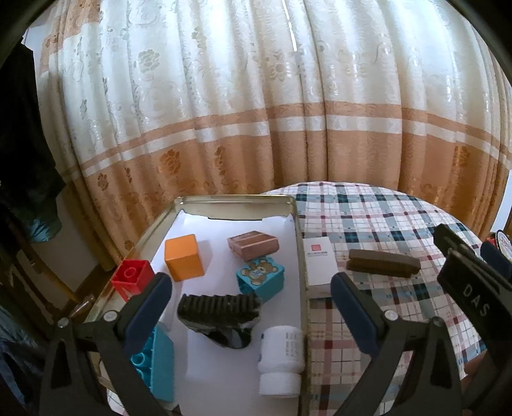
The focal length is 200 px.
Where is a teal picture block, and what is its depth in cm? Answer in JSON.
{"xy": [262, 276], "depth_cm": 18.3}
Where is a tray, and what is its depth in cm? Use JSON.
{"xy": [217, 207], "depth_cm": 31.9}
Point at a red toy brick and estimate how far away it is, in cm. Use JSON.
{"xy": [130, 277], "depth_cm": 14.7}
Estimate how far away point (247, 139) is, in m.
0.471
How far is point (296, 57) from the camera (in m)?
0.311
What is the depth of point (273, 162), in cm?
47.1
